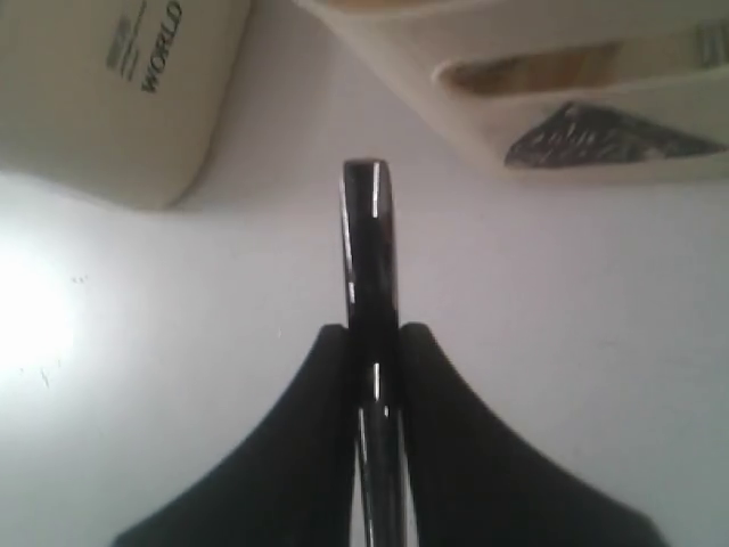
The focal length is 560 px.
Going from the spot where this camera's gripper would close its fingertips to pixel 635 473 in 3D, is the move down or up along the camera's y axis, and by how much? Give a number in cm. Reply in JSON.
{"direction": "down", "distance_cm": 5.3}

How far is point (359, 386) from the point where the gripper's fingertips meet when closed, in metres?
0.007

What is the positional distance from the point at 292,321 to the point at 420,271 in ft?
0.26

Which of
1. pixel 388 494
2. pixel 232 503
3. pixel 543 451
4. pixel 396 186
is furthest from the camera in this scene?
pixel 396 186

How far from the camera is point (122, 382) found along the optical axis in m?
0.36

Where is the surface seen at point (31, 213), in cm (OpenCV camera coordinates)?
(-27.8, -2.9, 47.5)

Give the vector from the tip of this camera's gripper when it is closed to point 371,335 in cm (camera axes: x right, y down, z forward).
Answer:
(0.3, -1.2, 0.8)

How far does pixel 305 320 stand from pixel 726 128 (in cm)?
21.0

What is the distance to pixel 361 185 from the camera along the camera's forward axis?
0.425 feet

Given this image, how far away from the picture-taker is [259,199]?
35.7 cm

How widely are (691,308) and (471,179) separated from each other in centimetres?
11.6

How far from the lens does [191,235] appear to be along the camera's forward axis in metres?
0.37

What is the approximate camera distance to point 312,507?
0.259ft

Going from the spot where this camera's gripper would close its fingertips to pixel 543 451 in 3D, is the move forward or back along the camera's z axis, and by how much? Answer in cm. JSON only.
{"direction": "forward", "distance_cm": 11.0}

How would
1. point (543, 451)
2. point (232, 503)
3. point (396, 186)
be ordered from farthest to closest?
point (396, 186) → point (543, 451) → point (232, 503)

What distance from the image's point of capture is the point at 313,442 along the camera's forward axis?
0.283 ft

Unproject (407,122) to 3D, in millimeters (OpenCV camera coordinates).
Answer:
(25, -72, 323)

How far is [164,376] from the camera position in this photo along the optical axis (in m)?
0.34

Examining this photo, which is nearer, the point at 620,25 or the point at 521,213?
the point at 620,25

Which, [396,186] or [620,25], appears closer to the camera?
[620,25]

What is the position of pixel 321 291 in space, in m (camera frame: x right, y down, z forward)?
(-0.023, 0.024, 0.310)

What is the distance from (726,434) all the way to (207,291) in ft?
0.90

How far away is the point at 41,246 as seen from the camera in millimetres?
452

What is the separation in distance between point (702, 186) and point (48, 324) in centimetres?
42.1

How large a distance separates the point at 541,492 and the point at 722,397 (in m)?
0.18

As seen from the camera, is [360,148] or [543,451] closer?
[543,451]

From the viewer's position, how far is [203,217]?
37.4 cm
